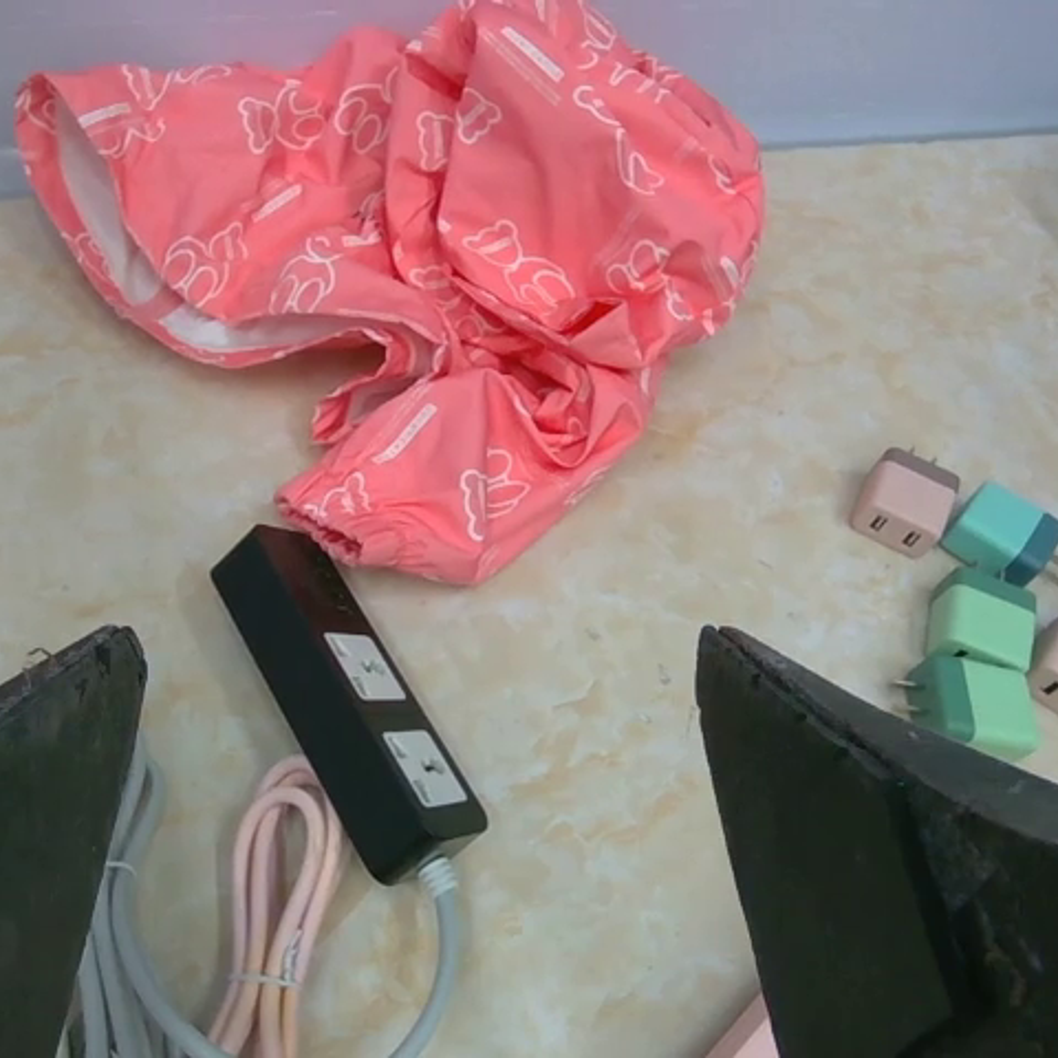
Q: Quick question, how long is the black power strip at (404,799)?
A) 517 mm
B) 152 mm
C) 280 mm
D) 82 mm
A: B
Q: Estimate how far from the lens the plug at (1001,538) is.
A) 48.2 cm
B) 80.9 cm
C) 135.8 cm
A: A
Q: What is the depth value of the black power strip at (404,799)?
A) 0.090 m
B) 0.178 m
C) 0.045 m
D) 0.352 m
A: D
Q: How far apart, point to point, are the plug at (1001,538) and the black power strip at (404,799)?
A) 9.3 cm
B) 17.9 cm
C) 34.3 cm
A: C
